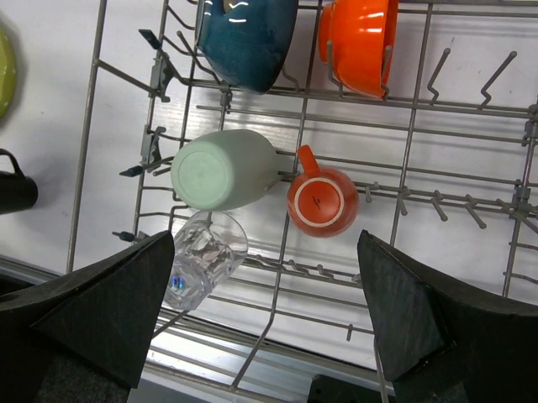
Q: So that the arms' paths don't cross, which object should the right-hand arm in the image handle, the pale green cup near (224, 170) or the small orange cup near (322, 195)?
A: the small orange cup
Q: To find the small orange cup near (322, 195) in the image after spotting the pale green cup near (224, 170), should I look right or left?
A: right
